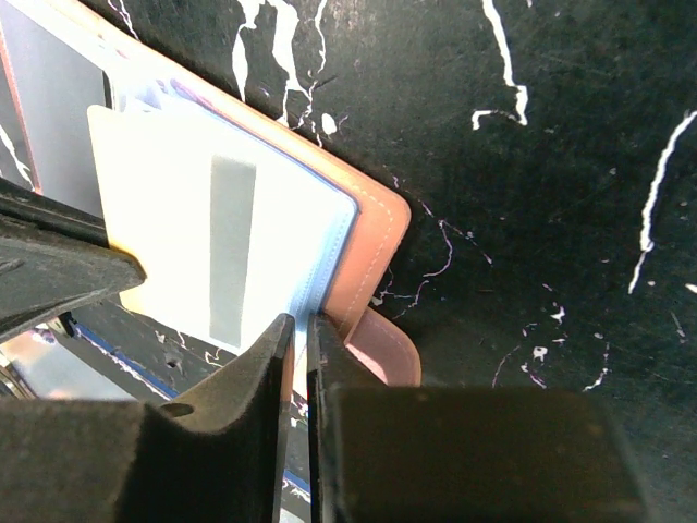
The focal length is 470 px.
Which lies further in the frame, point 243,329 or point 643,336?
point 243,329

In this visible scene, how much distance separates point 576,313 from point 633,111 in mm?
44

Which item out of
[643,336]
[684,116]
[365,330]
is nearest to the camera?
[684,116]

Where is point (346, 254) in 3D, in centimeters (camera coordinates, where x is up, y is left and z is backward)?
(0.2, 0.1, -12.4)

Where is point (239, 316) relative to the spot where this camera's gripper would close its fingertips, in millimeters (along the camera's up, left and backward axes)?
(0, 22, -11)

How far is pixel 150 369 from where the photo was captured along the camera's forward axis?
0.994 ft

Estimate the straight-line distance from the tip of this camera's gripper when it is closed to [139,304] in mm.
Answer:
65

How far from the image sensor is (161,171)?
132mm

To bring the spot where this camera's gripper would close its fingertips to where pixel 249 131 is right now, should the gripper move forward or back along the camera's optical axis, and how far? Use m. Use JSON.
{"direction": "back", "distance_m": 0.030}

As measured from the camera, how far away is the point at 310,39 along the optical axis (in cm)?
9.9

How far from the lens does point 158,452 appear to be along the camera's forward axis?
4.2 cm

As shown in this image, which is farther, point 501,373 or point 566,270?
point 501,373

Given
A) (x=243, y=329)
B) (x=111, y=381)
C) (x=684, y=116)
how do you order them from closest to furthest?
(x=684, y=116) → (x=243, y=329) → (x=111, y=381)

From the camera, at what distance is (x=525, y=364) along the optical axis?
0.12 meters

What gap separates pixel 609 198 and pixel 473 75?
0.107 ft

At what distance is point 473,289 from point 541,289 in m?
0.02

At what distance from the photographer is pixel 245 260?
0.14 m

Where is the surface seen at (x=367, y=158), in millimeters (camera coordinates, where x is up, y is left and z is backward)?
(23, -4, -109)

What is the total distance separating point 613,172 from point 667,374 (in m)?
0.05

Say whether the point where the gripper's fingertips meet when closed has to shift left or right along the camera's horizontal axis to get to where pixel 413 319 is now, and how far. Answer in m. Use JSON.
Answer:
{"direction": "right", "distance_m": 0.034}

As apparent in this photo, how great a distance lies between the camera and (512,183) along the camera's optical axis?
0.09 m

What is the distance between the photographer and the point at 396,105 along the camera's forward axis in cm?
9.7

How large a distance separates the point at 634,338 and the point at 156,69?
0.430ft

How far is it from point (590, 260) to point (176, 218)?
0.11 metres

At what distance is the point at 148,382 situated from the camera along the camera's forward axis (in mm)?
315

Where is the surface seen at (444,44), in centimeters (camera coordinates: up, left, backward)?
(3.9, -1.7, -8.5)
